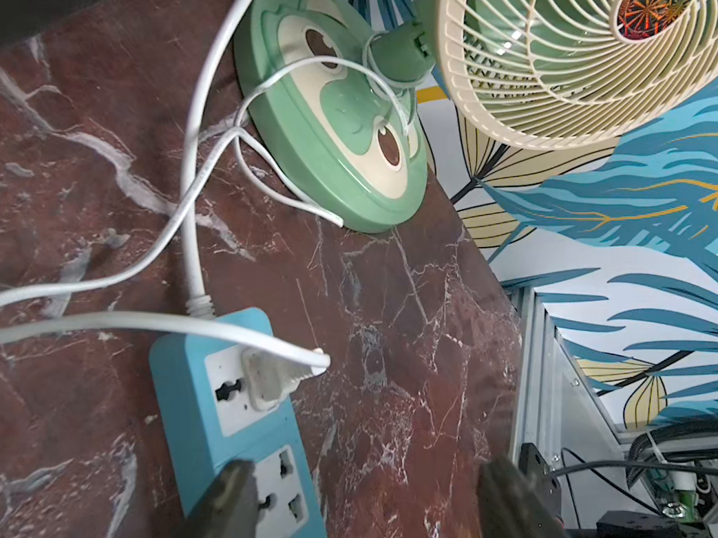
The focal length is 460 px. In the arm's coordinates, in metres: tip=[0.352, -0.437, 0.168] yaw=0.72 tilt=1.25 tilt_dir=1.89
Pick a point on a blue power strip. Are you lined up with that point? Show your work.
Blue power strip: at (186, 447)
Spot straight below the gripper: (69, 509)
Error right in the image ≈ 0.035 m
Error up in the image ≈ 0.022 m
Image right, in the arm's axes = (cos(yaw), sin(yaw)) = (cos(0.72), sin(0.72)) = (0.752, 0.659)
Image up, in the arm's axes = (-sin(yaw), cos(yaw)) = (-0.659, 0.752)
Move = error right · image right + error up · image up = 0.035 · (0.752, 0.659) + 0.022 · (-0.659, 0.752) = (0.012, 0.040) m
Goal = tip + move = (0.352, -0.437) + (0.012, 0.040) = (0.364, -0.397) m
Distance to move = √(0.012² + 0.040²) = 0.042 m
Lined up (within 0.02 m)? 0.042 ≥ 0.02, so no
